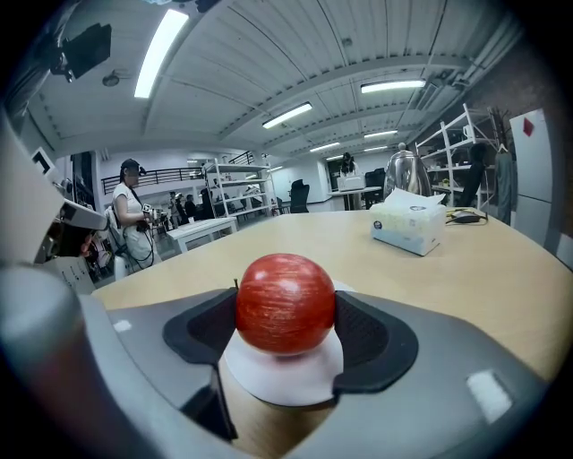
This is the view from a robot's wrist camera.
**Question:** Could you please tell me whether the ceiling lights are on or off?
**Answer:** The ceiling lights are on.

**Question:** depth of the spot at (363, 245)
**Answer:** I'd say 0.27 m.

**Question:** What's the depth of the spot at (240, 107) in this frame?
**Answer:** The camera is 2.17 m from the spot at (240, 107).

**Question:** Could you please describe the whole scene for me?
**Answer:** A gripper with dark fingertips is around a red apple above a white round object on a light wooden table, with a tissue box and a shiny metal object farther back. Behind the table is a large indoor workspace with white shelves, chairs and bright ceiling lights. A person in a white top and dark cap stands on the left.

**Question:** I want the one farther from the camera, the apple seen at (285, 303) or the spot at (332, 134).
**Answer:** My answer is the spot at (332, 134).

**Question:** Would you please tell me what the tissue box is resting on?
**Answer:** The tissue box is resting on the light wooden table.

